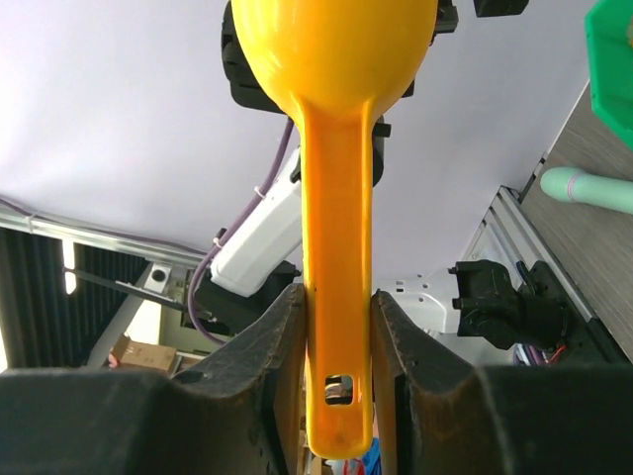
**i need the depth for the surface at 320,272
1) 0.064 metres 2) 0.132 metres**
2)

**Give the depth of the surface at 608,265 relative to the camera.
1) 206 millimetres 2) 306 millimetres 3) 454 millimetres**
3)

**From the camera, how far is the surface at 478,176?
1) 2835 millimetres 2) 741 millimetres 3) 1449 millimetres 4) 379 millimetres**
2)

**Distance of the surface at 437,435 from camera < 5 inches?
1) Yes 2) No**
1)

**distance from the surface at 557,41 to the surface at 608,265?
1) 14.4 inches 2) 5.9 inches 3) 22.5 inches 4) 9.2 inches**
1)

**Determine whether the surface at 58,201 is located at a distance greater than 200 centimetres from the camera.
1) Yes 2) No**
2)

